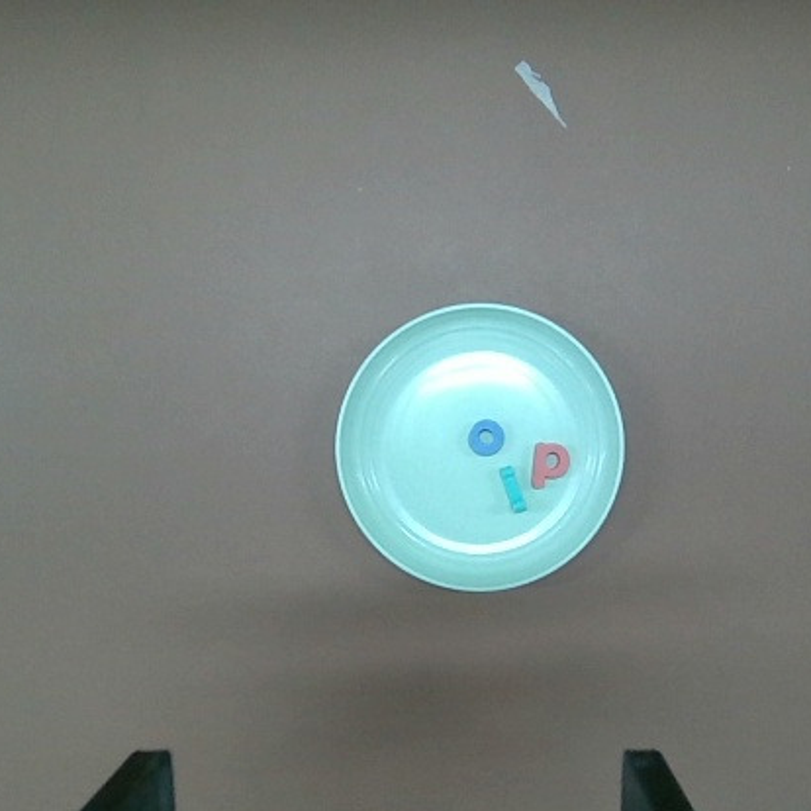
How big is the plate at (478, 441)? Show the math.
Physical size ~ 19.6 cm
Edge pixels: (378, 548), (580, 346)
Apparent size = sqrt((580 - 378)**2 + (548 - 346)**2) = 286 px
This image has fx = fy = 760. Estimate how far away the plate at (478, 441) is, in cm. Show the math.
Distance from the camera = focal length * physical size / apparent size = 760 * 19.6 / 286 = 52.1 cm
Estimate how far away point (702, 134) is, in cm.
52.8
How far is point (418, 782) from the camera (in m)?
0.565
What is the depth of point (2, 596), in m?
0.557
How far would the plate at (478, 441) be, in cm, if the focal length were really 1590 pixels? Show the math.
Distance from the camera = focal length * physical size / apparent size = 1590 * 19.6 / 286 = 109.0 cm
